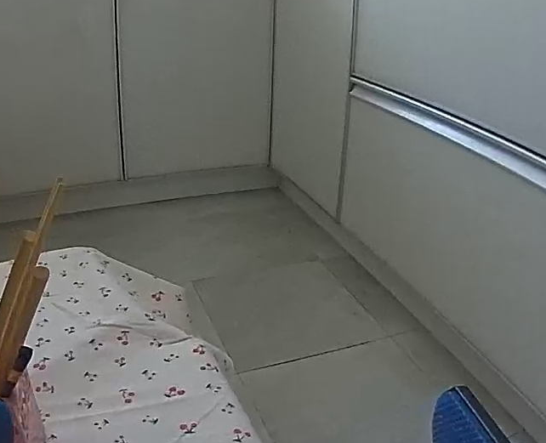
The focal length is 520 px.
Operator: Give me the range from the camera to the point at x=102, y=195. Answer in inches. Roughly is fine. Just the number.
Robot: 52
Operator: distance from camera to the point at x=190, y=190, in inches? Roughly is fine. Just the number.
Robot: 55
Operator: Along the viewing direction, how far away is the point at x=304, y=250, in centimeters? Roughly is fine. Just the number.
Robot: 121
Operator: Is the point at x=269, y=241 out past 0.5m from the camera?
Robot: yes
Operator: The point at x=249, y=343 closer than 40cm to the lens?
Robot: no
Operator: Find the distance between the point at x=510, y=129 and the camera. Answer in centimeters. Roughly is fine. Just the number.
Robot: 65
